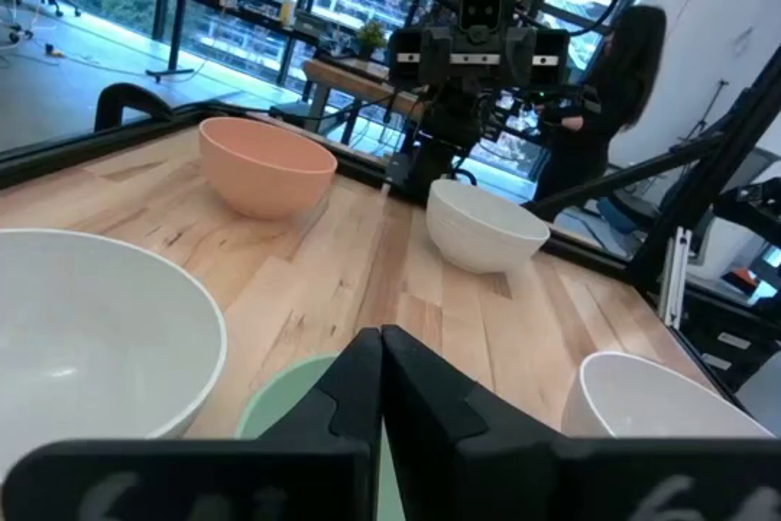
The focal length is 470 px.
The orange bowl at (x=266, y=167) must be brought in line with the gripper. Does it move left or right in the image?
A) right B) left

A) right

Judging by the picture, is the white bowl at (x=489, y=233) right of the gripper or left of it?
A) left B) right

B) right

